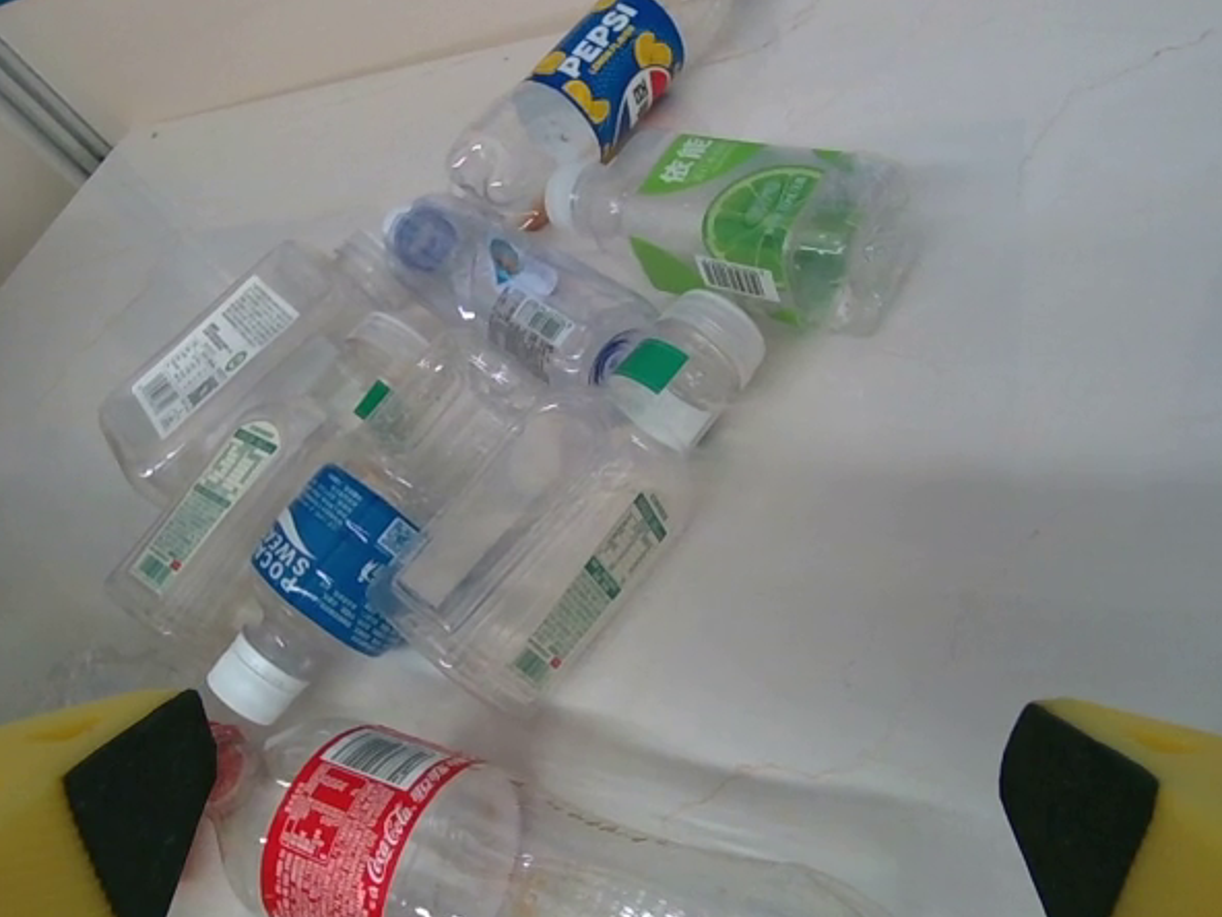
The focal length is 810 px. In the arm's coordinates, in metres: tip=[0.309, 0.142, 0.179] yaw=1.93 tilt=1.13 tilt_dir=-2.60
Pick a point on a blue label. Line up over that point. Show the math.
Blue label: pixel (339, 535)
Going straight down, the gripper lands at: (822, 906)
Error right in the picture: about -0.138 m
Error up in the picture: about 0.111 m
Picture right, in the arm's axes = (cos(yaw), sin(yaw)) = (cos(1.93), sin(1.93)) = (-0.352, 0.936)
Picture up, in the arm's axes = (-sin(yaw), cos(yaw)) = (-0.936, -0.352)
Move = error right * picture right + error up * picture up = -0.138 * (-0.352, 0.936) + 0.111 * (-0.936, -0.352) = (-0.055, -0.168) m
New position = tip + move = (0.309, 0.142) + (-0.055, -0.168) = (0.254, -0.026) m
Length of the move = sqrt((-0.055)^2 + (-0.168)^2) = 0.177 m
Lined up before the move (within 0.02 m)? 0.177 >= 0.02, so no
